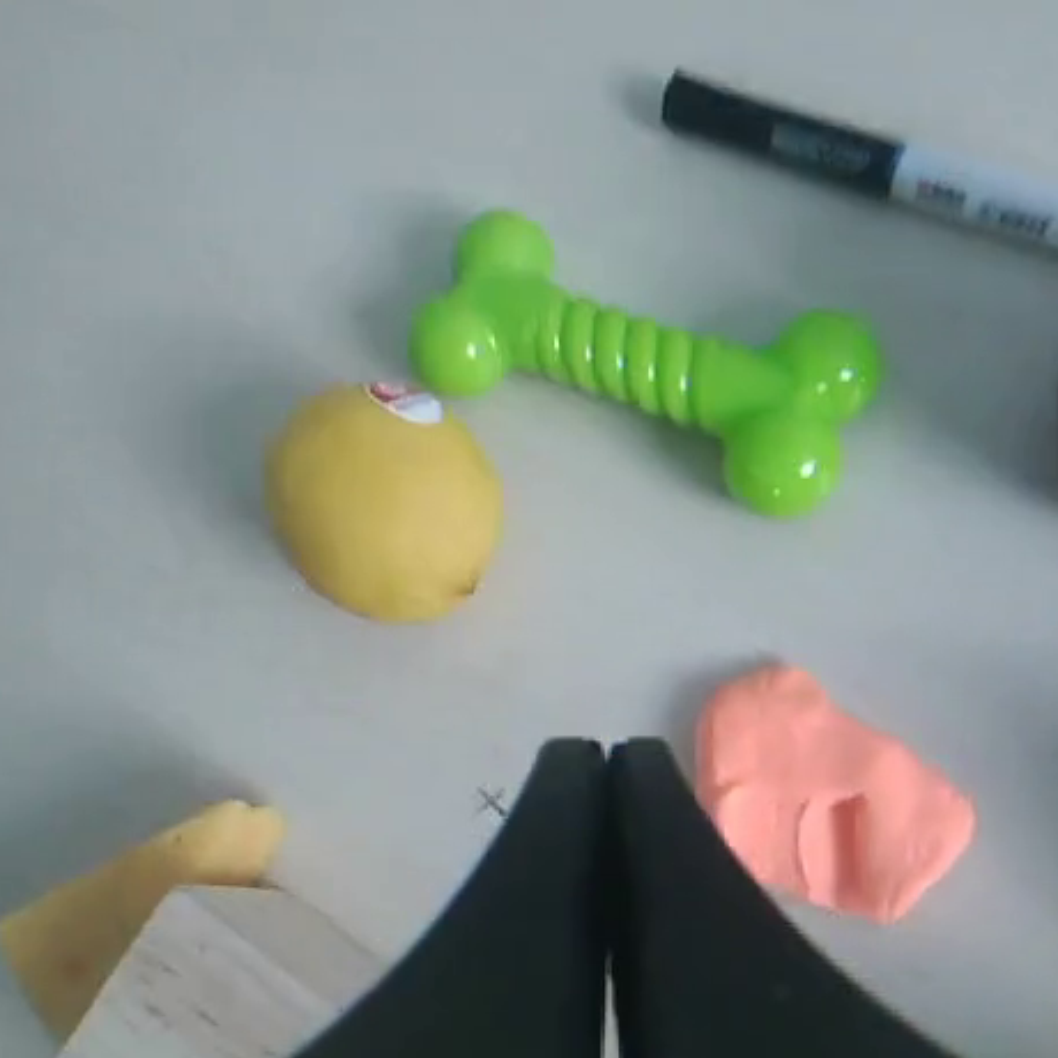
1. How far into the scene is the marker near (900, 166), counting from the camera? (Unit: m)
0.323
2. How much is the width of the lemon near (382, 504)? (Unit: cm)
6.8
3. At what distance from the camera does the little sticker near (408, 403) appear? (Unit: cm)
30.1
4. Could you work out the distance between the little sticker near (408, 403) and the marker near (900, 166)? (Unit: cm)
15.4
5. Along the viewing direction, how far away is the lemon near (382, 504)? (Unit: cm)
29.0
